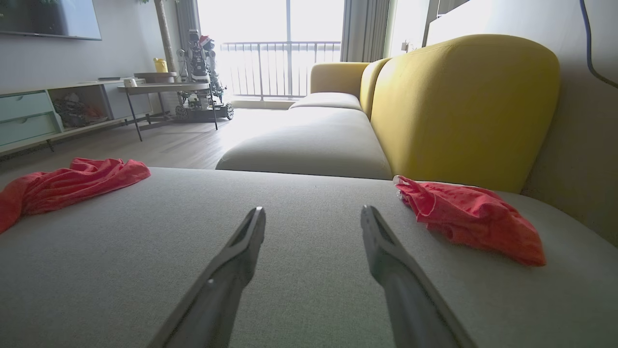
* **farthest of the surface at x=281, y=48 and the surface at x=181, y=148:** the surface at x=281, y=48
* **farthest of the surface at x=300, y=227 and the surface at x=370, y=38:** the surface at x=370, y=38
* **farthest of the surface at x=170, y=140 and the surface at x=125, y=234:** the surface at x=170, y=140
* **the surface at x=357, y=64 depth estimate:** 2.68m
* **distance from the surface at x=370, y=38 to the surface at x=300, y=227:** 3.83m
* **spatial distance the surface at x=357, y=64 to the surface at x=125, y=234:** 2.91m
